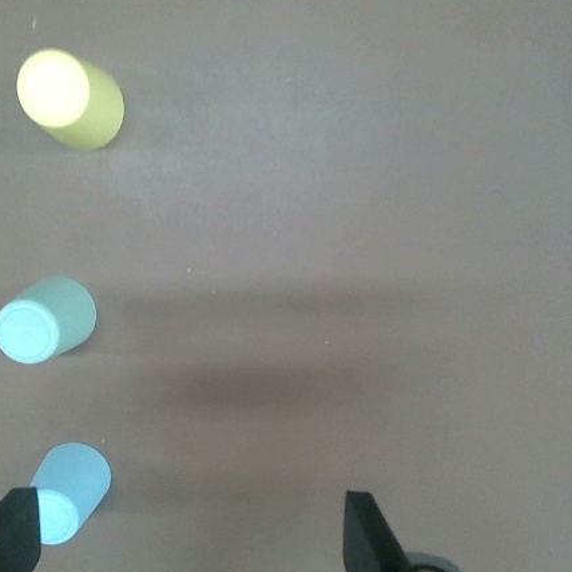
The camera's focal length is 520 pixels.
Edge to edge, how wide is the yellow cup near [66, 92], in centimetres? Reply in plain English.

To fit around the yellow cup near [66, 92], the fingers should spread 6.2 centimeters.

